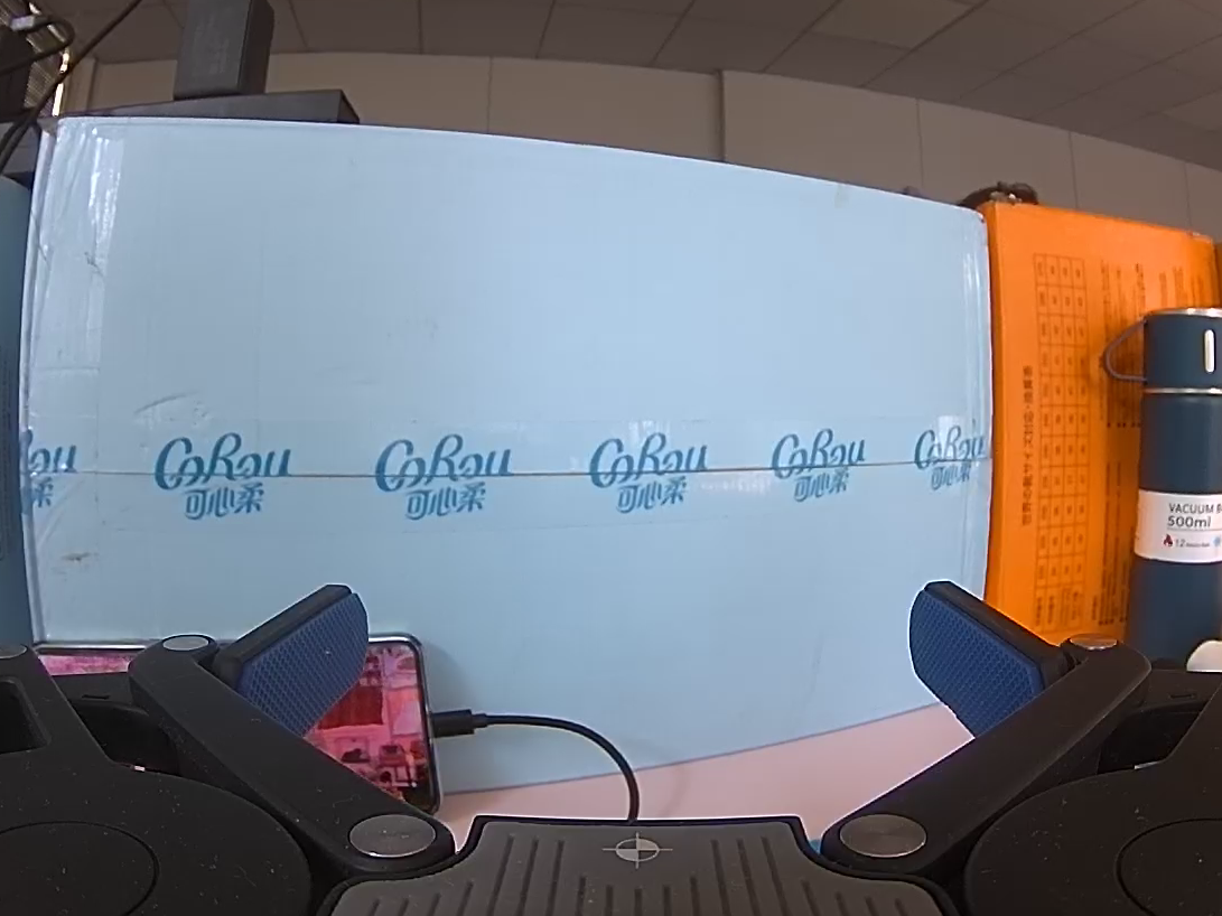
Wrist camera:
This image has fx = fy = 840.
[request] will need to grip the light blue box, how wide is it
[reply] 23.6 centimetres
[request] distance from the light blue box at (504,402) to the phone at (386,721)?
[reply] 13.4 centimetres
